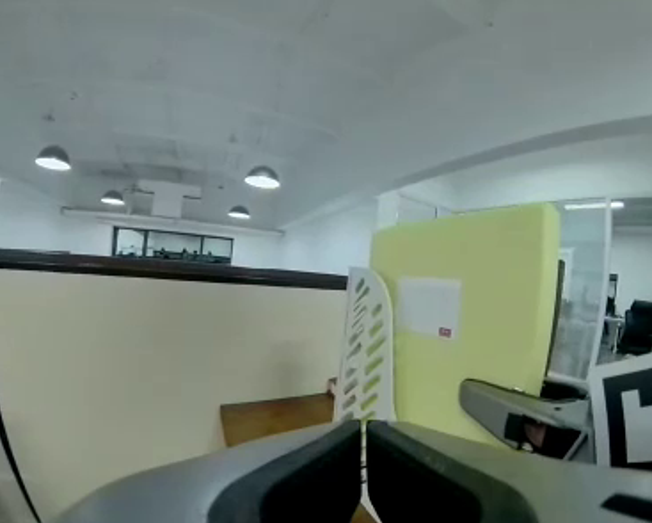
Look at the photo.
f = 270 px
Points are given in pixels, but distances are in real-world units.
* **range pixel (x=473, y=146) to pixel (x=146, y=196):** 6.51 m
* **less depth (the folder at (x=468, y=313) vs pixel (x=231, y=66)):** The folder at (x=468, y=313)
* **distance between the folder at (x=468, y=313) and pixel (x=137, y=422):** 0.62 m
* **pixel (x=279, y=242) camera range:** 6.30 m
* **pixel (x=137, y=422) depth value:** 0.43 m
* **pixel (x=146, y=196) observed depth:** 5.69 m
